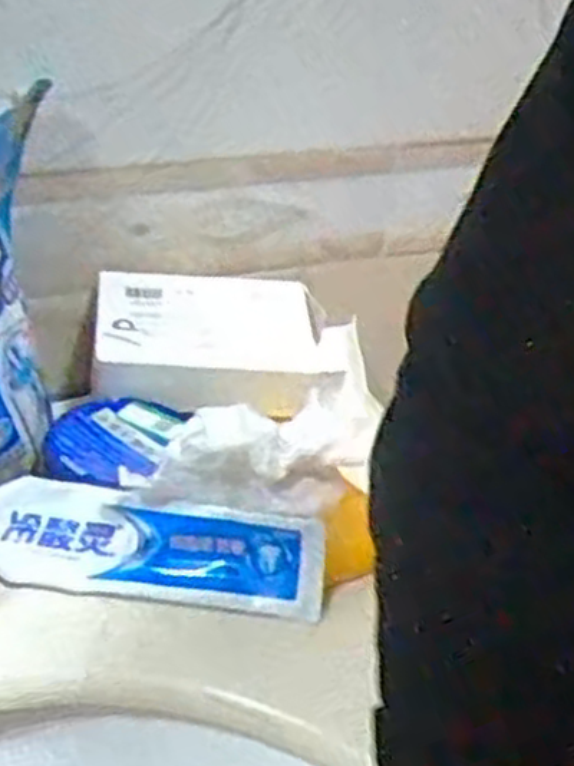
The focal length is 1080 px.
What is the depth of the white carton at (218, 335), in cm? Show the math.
Edges: (93, 340), (344, 356)
Actual size ≈ 12.7 cm
Size in pixels = √((344 − 93)² + (356 − 340)²) = 252 px
Distance from the camera = focal length × actual size ÷ size in pixels = 1080 × 12.7 ÷ 252 = 54.4 cm
